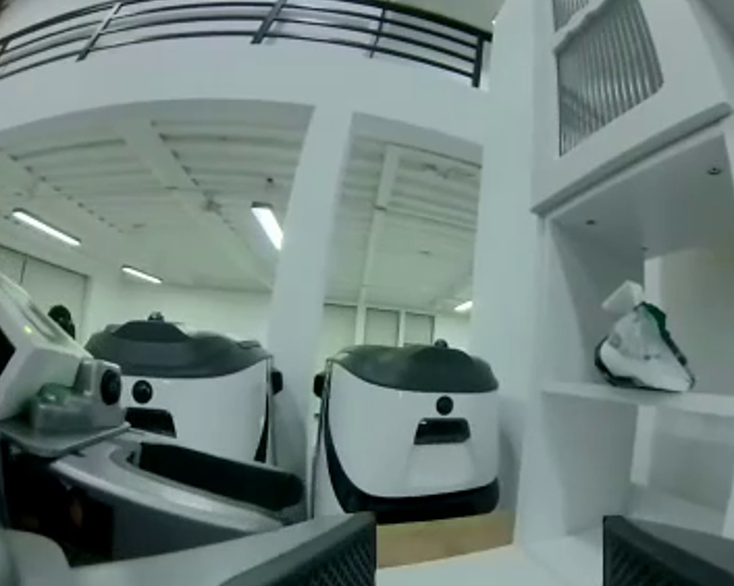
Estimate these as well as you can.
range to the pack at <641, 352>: 18.9 centimeters
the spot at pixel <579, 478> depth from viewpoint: 32.3 centimeters
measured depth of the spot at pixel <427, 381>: 79.4 centimeters
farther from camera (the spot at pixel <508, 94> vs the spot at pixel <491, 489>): The spot at pixel <508, 94>
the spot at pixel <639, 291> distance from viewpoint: 21.3 centimeters
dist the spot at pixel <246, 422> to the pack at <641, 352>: 88.3 centimeters
